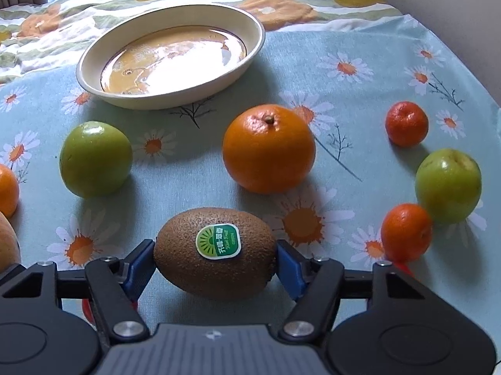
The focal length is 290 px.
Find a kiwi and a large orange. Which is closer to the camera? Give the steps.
Kiwi: pixel (239, 276), depth: about 11.3 cm
Large orange: pixel (267, 148), depth: about 16.5 cm
Compare the depths: 11.3 < 16.5
Answer: kiwi
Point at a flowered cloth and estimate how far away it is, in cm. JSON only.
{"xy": [341, 82], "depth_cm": 25.7}
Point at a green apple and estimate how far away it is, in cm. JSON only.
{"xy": [449, 182], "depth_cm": 13.6}
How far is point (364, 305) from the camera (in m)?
0.129
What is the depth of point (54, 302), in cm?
6.3
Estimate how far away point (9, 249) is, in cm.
13.8
